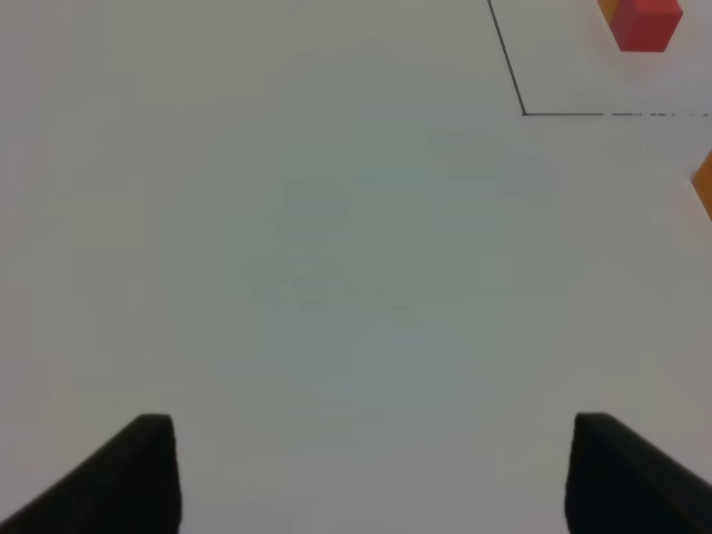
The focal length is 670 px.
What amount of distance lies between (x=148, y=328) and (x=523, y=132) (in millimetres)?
318

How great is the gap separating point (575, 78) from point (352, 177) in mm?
234

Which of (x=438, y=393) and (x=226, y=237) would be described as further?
(x=226, y=237)

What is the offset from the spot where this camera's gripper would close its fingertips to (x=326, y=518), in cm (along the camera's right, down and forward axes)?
(-2.1, 9.1, 20.8)

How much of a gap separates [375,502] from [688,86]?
460 millimetres

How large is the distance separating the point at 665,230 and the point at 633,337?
10.2 centimetres

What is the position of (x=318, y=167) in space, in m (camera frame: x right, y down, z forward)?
(-0.031, -0.075, 0.486)

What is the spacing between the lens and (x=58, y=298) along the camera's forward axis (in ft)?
1.30

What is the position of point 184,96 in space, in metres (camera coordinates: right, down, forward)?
(-0.137, -0.135, 0.523)

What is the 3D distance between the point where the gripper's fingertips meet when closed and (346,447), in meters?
0.24

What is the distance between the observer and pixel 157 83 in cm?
52.9

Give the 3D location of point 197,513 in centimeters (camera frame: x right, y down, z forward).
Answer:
(-2.4, 3.5, 9.9)

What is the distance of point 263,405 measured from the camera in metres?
0.37

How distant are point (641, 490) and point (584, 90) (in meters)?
0.53

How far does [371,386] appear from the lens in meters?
0.38

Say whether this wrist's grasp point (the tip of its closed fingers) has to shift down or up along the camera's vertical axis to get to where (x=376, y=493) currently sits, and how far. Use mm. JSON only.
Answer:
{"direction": "down", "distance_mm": 82}

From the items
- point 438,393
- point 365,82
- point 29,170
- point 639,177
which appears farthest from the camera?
point 365,82

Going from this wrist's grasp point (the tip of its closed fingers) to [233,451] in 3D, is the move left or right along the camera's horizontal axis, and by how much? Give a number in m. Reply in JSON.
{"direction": "left", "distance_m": 0.025}

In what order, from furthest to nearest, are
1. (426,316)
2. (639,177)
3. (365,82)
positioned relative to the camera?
(365,82) → (639,177) → (426,316)

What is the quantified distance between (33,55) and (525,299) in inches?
16.71

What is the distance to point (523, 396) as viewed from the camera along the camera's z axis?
383 millimetres

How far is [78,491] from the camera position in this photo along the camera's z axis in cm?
9.3

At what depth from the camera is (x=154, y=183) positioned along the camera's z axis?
1.516ft

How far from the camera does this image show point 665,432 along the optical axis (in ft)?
1.24

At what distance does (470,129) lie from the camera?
52.7 cm

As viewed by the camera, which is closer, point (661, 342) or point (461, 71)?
point (661, 342)

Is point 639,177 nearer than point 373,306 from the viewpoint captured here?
No
